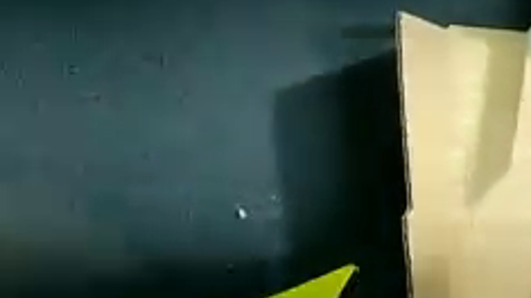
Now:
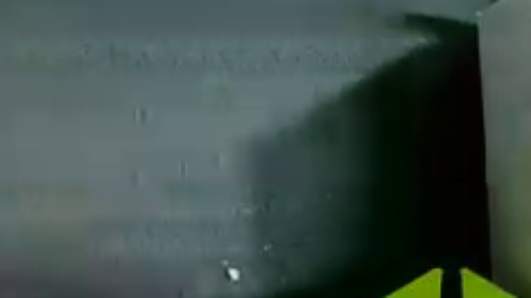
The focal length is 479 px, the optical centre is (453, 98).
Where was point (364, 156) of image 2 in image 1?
[372, 136]
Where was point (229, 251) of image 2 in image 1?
[251, 197]
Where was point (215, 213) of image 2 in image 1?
[242, 169]
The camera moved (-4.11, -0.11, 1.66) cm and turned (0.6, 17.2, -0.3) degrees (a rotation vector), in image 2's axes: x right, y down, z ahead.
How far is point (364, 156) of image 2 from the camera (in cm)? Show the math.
In image 1: (372, 136)
Lens distortion: small
Without the rotation = (372, 136) rotated by (-0.6, -17.2, 0.3) degrees = (211, 144)
Shift in x = 211 - 364 = -153 px
Pixels from centre = 211 - 453 = -242 px
Depth = (focal length * move right - pixels from centre * move ahead) / shift = (479 * (-4.11) - (-242) * 1.66) / (-153) = (-1968.69 - (-401.72)) / (-153) = -1566.97 / (-153) = 10.2 cm
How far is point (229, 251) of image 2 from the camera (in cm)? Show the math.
In image 1: (251, 197)
Lens distortion: too large to triangulate
Estimated depth: about 7.1 cm
